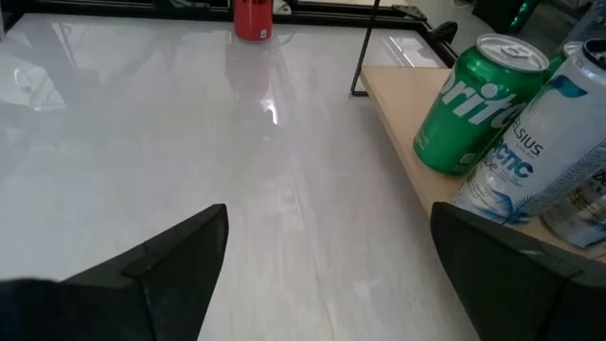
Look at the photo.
Q1. How far is the surface at (571,20) from the surface at (312,38)?
[a] 134.7 inches
[b] 202.6 inches
A1. a

Q2. Please tell me the depth of the surface at (312,38) as seen from the camera.
[a] 36.4 inches
[b] 58.0 inches
[c] 22.8 inches
[d] 92.6 inches
A2. c

Q3. Need depth of the surface at (350,54) from the camera.
[a] 21.8 inches
[b] 5.0 inches
[c] 45.5 inches
[d] 10.5 inches
A3. a

Q4. Can you tell me which is farther away, the surface at (361,303) or the surface at (571,20)?
[a] the surface at (361,303)
[b] the surface at (571,20)
A4. b

Q5. i need the depth for the surface at (71,77)
[a] 16.5 inches
[b] 33.2 inches
A5. a

Q6. What's the straight distance from the surface at (350,54) over to the surface at (151,84)?
[a] 2.9 inches
[b] 13.3 inches
[c] 6.2 inches
[d] 28.7 inches
A6. b

